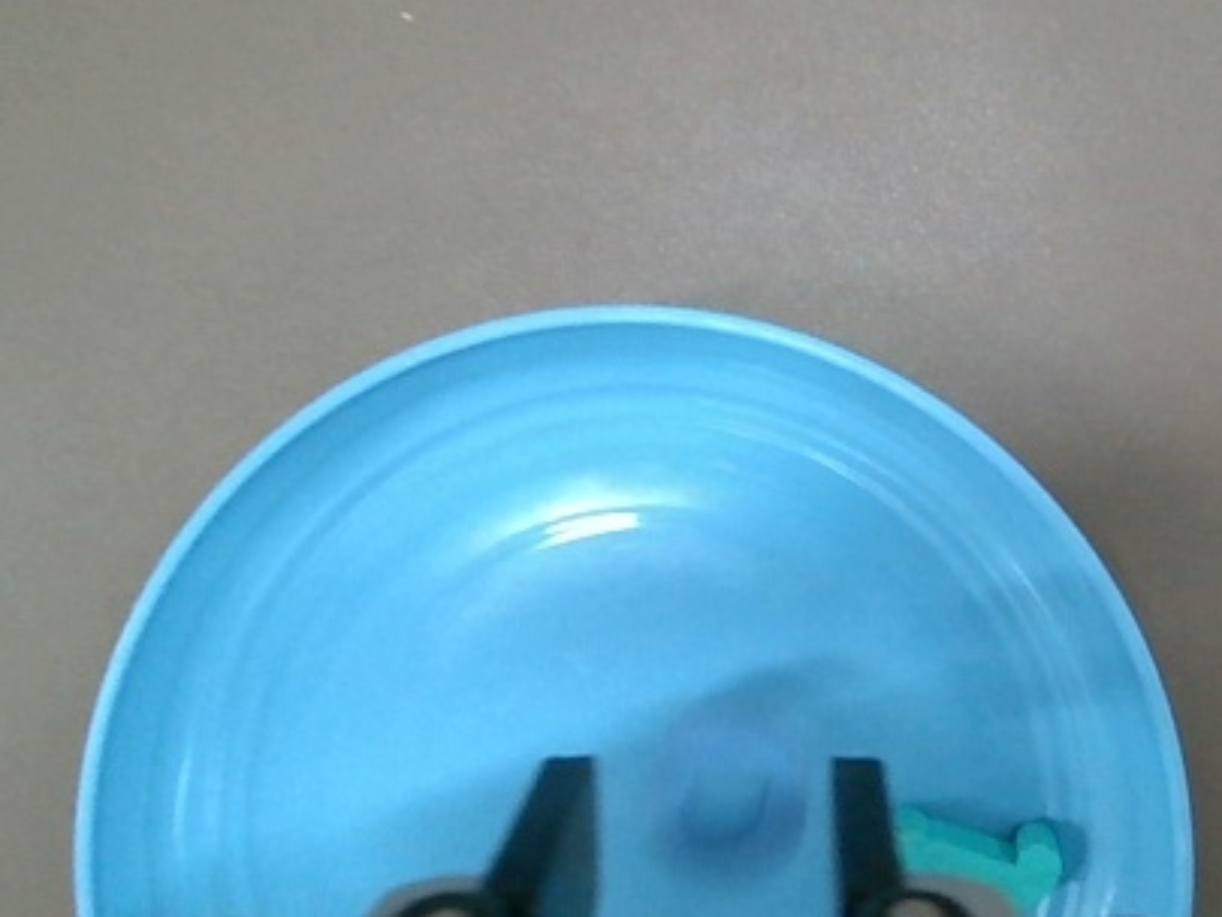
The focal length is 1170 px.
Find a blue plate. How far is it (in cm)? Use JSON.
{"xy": [695, 550], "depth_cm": 22.5}
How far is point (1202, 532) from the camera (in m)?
0.230
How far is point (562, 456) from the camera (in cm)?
22.2
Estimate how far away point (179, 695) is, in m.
0.213
